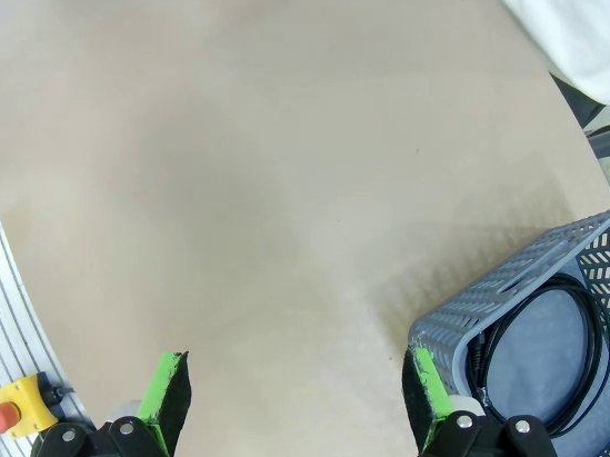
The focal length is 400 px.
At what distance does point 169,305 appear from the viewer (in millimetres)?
332

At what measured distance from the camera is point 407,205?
0.352 metres

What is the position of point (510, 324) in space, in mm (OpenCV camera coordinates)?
(191, 86, 332)

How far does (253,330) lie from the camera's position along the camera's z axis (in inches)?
13.15

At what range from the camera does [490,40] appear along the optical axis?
14.79 inches

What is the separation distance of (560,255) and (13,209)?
48.2 cm

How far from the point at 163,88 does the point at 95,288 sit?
19.8 cm

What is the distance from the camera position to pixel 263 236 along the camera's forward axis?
343 mm

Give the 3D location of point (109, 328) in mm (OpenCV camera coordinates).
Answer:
(-177, 89, 327)

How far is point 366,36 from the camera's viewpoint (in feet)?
1.206

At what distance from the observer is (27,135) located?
341mm

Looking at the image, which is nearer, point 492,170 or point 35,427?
point 492,170

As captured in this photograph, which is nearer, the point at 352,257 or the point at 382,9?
the point at 352,257

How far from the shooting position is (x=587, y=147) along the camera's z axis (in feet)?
1.212

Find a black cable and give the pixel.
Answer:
(572, 306)

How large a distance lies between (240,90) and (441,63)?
201 millimetres

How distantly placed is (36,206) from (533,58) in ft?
1.810

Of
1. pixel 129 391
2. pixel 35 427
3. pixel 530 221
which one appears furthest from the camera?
pixel 35 427
